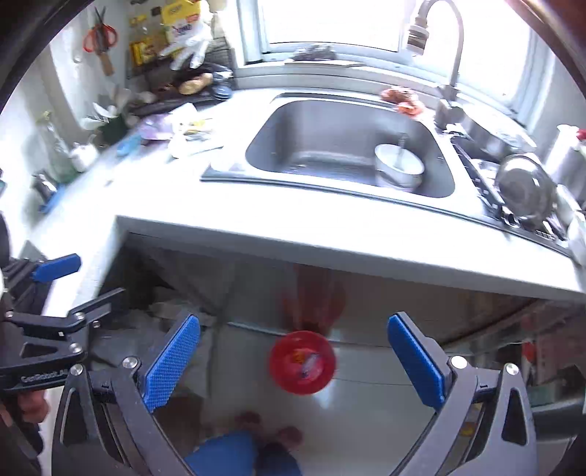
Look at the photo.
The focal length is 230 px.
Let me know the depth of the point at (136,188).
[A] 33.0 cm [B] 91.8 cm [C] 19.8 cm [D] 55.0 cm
[A]

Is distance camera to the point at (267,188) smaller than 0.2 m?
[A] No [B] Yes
[A]

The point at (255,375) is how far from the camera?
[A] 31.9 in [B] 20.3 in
[A]

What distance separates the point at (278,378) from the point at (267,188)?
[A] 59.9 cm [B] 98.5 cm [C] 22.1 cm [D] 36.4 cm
[A]

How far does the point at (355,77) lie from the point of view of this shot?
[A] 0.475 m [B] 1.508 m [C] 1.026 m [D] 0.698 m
[A]

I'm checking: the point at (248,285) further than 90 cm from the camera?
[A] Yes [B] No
[B]

